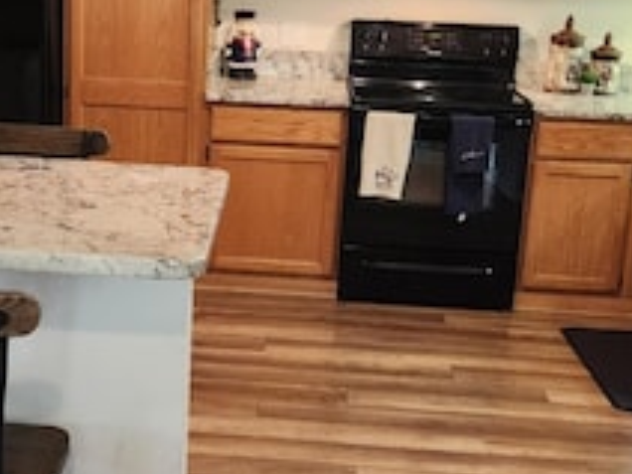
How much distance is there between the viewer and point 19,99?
16.0 ft

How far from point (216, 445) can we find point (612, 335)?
2.01m

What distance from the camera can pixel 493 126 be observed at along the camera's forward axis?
5098 mm

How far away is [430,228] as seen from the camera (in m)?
5.26

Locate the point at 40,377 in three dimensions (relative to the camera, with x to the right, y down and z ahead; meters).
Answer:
(-0.50, 0.25, 2.20)

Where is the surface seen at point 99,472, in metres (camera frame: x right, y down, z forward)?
(-0.40, 0.43, 2.25)

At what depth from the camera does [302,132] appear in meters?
5.21

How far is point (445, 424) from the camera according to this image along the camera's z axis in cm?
418

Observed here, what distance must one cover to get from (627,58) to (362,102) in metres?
1.36

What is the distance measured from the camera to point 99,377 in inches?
86.8

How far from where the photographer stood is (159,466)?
225cm

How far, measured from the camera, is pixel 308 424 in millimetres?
4077

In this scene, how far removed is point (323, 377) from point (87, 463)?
231cm

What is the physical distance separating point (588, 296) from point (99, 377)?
3517mm

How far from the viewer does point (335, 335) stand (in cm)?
496

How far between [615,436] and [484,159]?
140 centimetres

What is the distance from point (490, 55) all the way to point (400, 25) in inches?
16.7

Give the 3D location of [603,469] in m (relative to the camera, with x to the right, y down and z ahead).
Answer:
(0.88, 0.72, 3.90)
